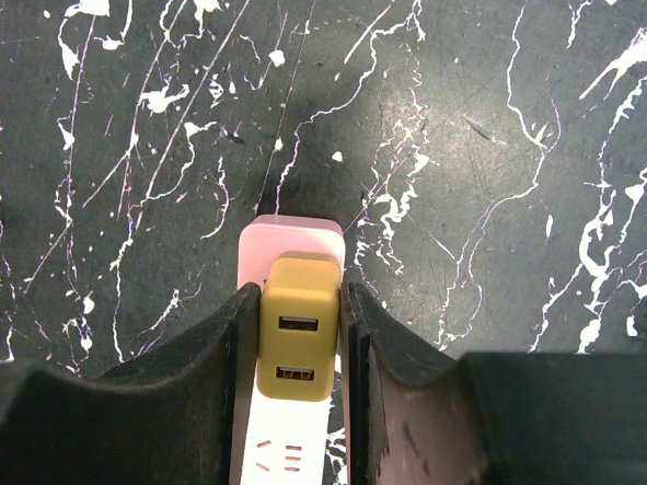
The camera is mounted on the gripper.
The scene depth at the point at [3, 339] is 9 inches.
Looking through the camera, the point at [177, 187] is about 8 inches away.
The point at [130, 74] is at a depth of 7 inches.
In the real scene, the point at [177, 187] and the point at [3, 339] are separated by 5 inches, point to point.
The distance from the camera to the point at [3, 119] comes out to 8 inches.
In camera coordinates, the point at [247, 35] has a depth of 7 inches.
